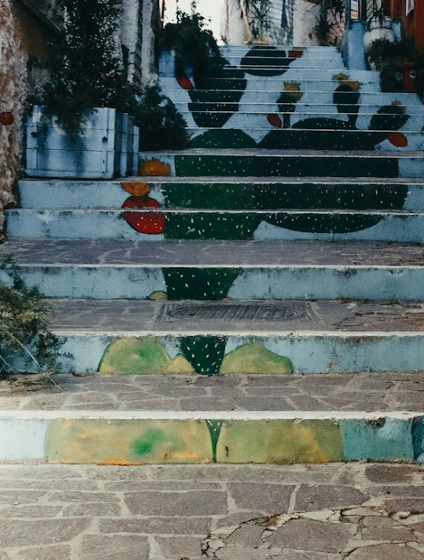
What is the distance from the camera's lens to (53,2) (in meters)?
7.23

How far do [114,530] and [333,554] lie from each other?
683mm

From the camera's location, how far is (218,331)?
4359 mm

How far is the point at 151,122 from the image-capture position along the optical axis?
306 inches

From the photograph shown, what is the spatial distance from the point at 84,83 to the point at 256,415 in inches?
162

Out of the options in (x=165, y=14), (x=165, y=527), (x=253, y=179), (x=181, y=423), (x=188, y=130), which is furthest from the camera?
(x=165, y=14)

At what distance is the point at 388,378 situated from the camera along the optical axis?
4155mm

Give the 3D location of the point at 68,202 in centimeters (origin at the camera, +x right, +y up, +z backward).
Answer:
(-100, 54, -651)

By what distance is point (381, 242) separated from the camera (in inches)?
237

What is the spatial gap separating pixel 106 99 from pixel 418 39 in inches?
259

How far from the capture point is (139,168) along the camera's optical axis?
24.1 feet

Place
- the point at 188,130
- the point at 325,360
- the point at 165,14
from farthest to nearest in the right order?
the point at 165,14 > the point at 188,130 > the point at 325,360

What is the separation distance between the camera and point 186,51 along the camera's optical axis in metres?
10.9

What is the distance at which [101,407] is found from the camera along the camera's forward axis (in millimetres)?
3751

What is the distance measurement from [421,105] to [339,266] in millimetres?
4504

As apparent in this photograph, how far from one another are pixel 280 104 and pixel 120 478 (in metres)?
6.56

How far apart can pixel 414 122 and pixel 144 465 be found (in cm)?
582

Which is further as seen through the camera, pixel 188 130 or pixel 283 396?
pixel 188 130

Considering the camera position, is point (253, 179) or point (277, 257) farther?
point (253, 179)

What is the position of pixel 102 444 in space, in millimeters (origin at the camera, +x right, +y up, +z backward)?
(-413, -623, -3608)

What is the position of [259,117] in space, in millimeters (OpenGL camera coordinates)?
(442, 1525, -8616)

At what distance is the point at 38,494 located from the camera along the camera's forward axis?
10.8 feet

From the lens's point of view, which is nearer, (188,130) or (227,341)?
(227,341)
